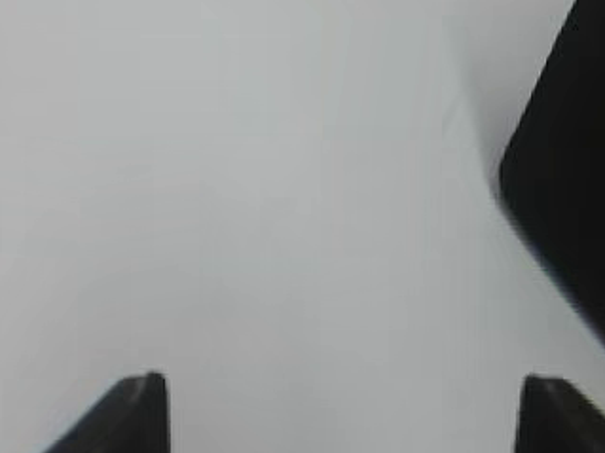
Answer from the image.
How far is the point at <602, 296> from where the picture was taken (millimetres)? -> 370mm
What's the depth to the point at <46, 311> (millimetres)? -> 394mm
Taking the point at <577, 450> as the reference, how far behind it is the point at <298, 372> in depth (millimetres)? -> 272mm
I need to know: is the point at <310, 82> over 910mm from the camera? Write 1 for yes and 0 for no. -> 0
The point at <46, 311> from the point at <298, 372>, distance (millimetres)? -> 111mm
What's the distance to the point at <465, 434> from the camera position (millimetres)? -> 349mm
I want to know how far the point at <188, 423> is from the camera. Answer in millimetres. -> 360mm
